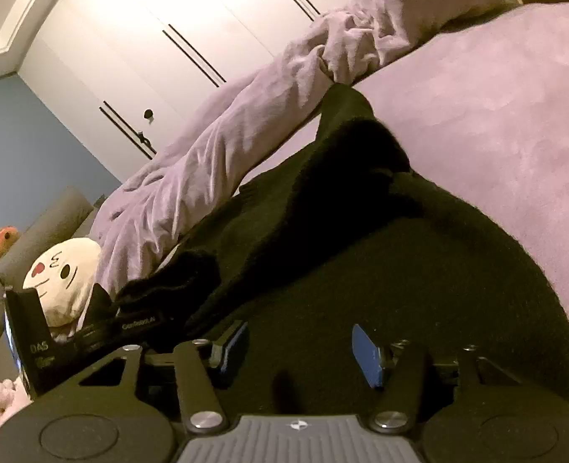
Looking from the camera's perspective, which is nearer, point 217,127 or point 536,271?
point 536,271

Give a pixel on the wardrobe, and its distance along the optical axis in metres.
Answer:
(147, 46), 1.811 metres

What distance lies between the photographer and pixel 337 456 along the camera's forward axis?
4.3 centimetres

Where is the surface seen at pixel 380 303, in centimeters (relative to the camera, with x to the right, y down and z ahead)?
(4.7, 3.5, 14.5)

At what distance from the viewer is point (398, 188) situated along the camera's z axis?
0.629 feet

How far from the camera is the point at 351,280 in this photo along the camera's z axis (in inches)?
6.59

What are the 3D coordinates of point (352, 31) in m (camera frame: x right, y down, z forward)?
(0.130, -0.402, 0.522)

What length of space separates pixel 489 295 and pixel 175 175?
677 millimetres

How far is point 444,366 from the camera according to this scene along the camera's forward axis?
0.241 feet

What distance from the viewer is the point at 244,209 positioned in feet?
1.435

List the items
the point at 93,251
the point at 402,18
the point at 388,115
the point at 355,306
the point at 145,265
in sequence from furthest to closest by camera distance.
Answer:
1. the point at 93,251
2. the point at 145,265
3. the point at 402,18
4. the point at 388,115
5. the point at 355,306

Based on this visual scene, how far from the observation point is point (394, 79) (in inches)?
16.91

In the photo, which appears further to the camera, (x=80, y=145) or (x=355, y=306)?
(x=80, y=145)

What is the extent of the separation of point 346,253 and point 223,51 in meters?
2.137

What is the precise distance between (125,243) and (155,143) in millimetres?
1840

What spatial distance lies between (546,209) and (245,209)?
0.367m

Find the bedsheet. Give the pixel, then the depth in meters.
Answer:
[525, 118], 0.173 meters

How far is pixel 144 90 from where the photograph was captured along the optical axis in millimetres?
2005

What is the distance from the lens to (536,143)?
0.496 feet
